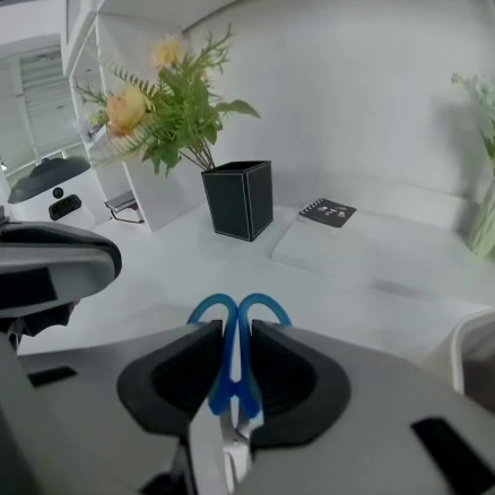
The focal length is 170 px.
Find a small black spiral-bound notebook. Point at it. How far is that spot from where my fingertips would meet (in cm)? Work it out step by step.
Where the fingertips would meet: at (226, 318), depth ≈ 10.7 cm
Small black spiral-bound notebook: at (322, 211), depth ≈ 30.1 cm
Ahead = object depth − fingertip depth = 30.1 − 10.7 = 19.4 cm
Right of the fingertips ≈ 16.8 cm
Down from the fingertips ≈ -10.3 cm
Straight-line distance = √(ahead² + right² + down²) = √(19.4² + 16.8² + (-10.3)²) = 27.7 cm
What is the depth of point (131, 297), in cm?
22.0
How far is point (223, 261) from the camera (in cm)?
26.2
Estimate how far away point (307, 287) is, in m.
0.20
